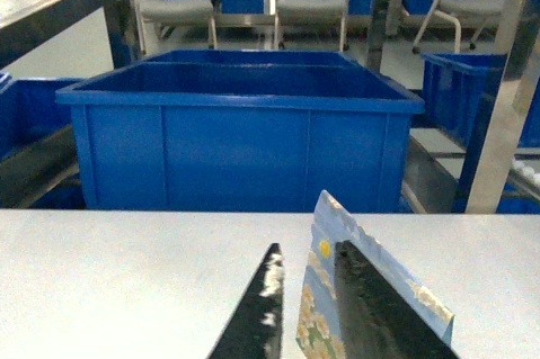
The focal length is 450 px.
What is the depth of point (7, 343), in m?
0.394
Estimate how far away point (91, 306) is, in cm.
43.1
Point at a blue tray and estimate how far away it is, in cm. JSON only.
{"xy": [186, 136], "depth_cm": 59.6}
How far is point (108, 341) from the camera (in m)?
0.398
